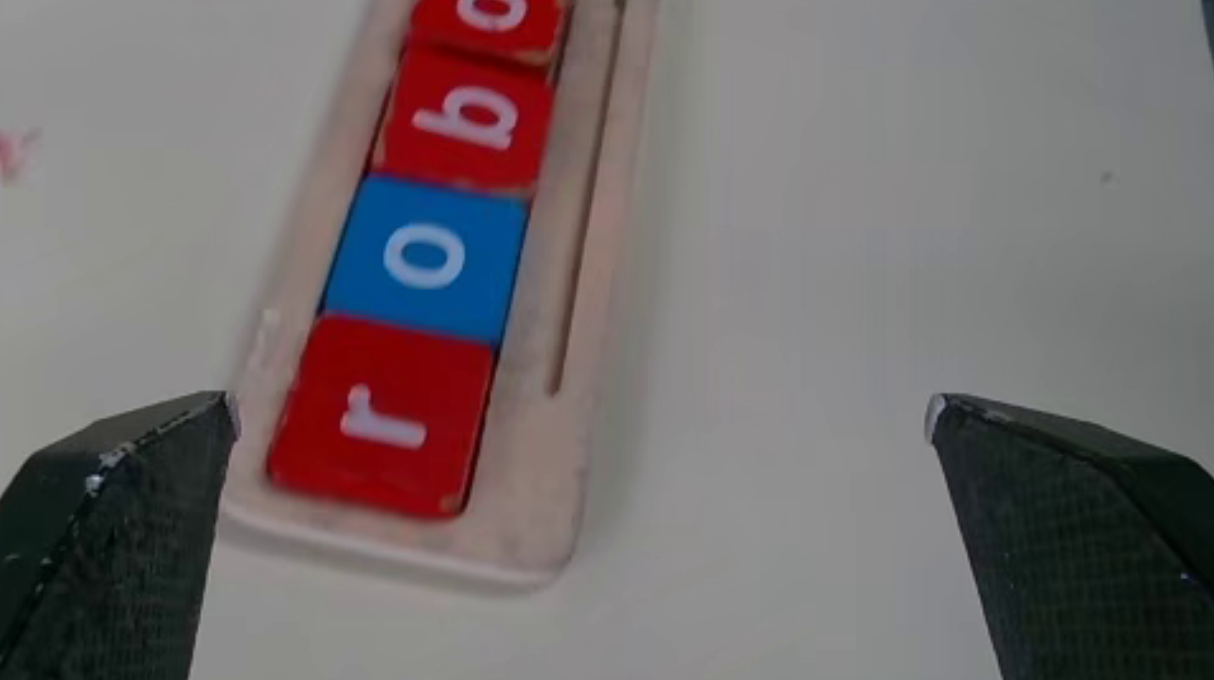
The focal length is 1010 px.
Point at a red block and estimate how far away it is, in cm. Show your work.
Position in the image: (384, 402)
Endpoints: (291, 396), (475, 436)
Span in the image = sqrt((475 - 291)**2 + (436 - 396)**2) = 188 px
True span ~ 3.0 cm
Distance from the camera = focal length * true span / span in the image = 1010 * 3.0 / 188 = 16.1 cm
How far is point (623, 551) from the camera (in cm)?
16.2
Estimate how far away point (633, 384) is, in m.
0.177
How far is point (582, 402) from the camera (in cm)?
17.2
